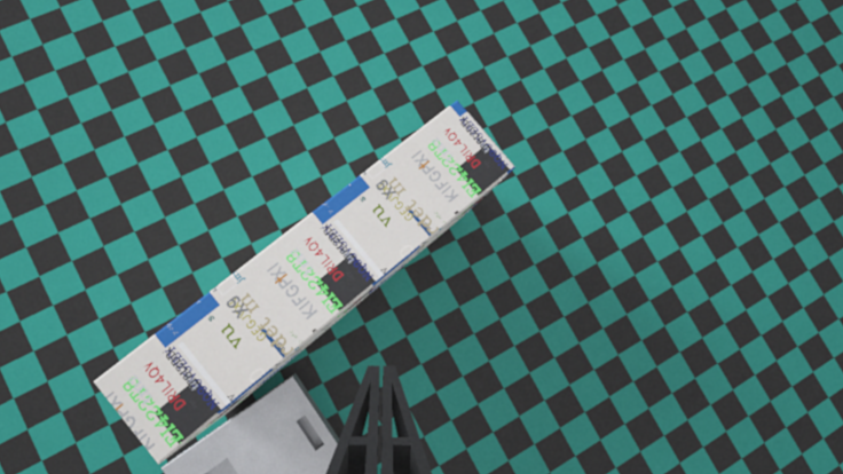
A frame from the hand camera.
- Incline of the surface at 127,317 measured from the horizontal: 0°
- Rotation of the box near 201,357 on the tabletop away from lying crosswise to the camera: 41°
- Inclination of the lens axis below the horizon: 78°
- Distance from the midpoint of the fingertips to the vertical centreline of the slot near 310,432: 63 mm
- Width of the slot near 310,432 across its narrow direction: 6 mm
